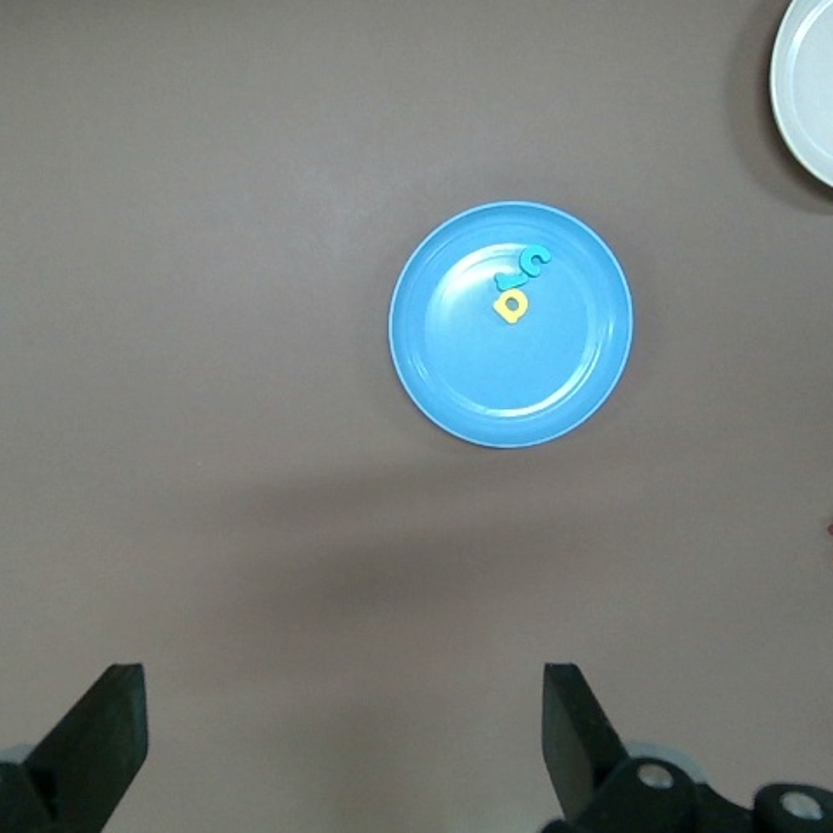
[request] Any idea how wide the blue plate is?
[reply] 19.7 cm
